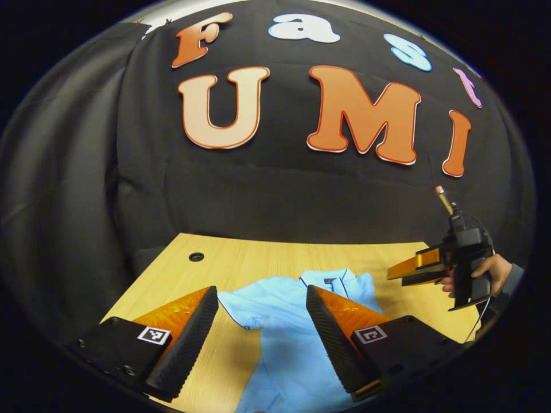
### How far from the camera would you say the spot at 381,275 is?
The spot at 381,275 sits about 50.3 cm away.

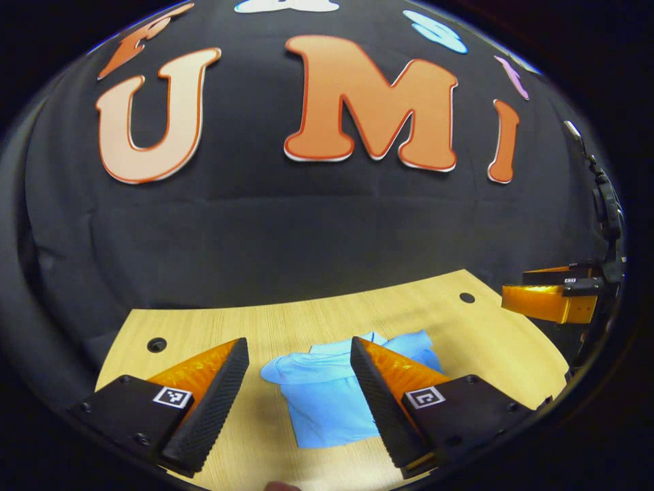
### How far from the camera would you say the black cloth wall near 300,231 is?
The black cloth wall near 300,231 sits about 43.0 cm away.

